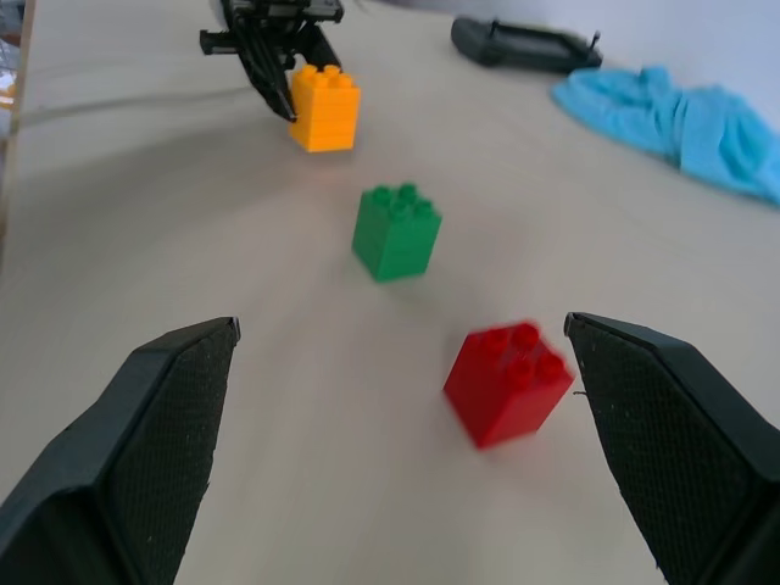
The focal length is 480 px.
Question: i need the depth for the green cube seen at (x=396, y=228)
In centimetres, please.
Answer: 24.1

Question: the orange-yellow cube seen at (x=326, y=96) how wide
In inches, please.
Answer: 1.6

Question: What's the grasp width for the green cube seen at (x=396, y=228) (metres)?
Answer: 0.044

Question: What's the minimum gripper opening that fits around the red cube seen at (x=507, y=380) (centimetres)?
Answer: 4.8

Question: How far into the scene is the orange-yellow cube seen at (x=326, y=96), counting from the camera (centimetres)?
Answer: 31.2

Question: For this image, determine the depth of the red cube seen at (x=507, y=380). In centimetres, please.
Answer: 17.8

